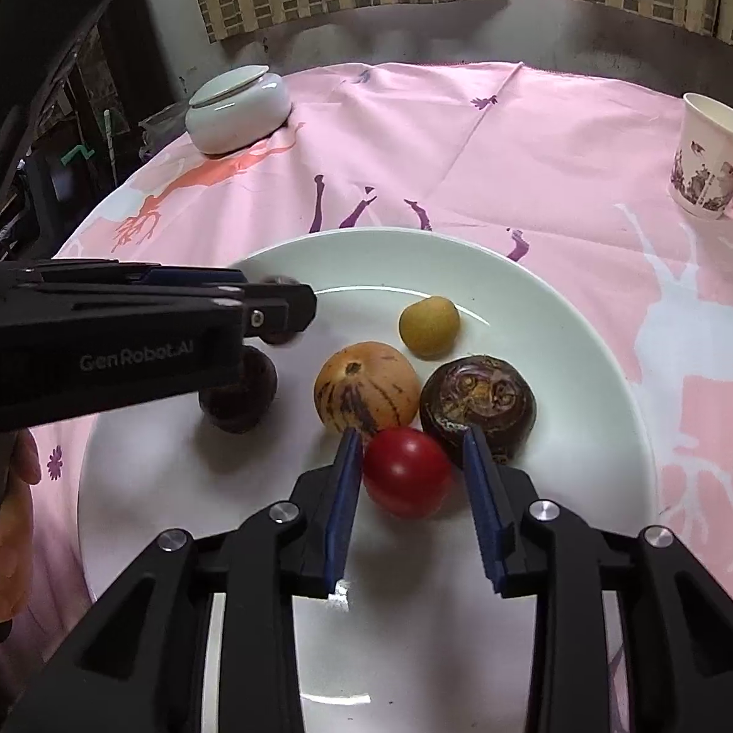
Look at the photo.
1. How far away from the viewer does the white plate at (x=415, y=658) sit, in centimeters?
10.8 cm
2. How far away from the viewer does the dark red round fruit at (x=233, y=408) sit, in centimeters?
15.7 cm
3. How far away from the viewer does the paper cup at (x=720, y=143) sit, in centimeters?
17.5 cm
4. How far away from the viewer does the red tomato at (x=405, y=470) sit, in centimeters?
11.2 cm
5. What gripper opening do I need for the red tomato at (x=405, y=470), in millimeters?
30 mm
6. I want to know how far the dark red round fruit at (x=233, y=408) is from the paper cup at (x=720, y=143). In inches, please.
13.0 in
